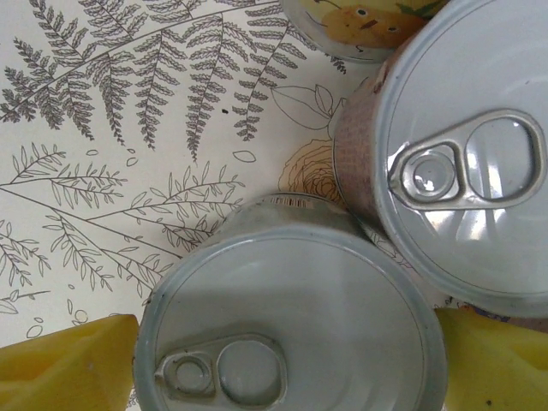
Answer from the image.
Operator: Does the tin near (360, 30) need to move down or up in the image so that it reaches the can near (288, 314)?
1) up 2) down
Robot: 2) down
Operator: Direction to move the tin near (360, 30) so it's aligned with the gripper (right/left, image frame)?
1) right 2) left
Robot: 2) left
